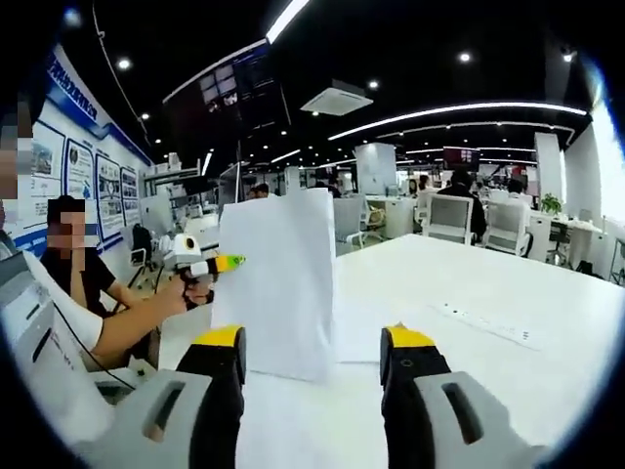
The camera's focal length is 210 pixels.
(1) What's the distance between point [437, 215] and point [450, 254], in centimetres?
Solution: roughly 113.3 cm
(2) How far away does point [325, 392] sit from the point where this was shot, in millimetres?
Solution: roughly 238 mm
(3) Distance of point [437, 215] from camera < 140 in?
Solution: yes
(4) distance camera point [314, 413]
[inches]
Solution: roughly 7.9 in
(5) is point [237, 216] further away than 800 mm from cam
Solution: no
